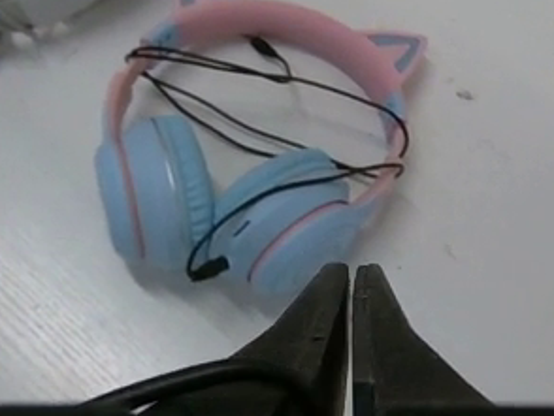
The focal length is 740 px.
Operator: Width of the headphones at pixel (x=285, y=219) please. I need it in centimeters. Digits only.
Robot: 17.0
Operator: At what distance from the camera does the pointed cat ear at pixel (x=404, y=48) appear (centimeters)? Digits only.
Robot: 49.7
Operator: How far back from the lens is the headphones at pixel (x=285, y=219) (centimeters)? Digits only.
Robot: 37.3
